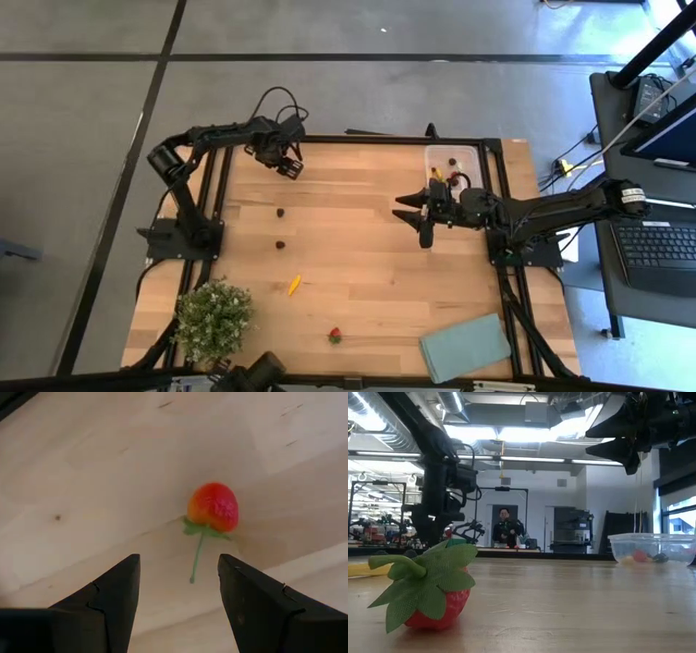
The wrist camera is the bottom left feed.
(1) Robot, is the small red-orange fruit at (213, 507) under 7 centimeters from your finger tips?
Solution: yes
